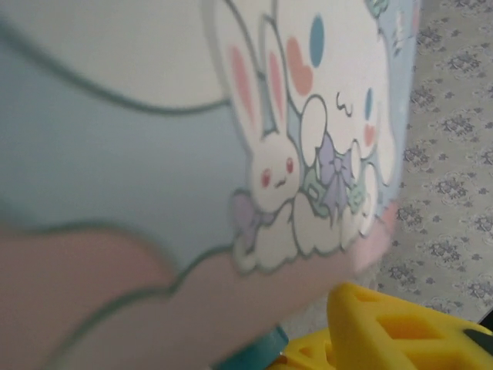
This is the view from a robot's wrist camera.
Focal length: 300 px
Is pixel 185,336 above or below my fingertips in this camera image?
Pixel 185,336 appears below the fingertips in the camera image.
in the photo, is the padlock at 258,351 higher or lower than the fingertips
In the photo, the padlock at 258,351 appears lower than the fingertips.
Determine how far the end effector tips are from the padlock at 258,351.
Distance is 2.1 cm.
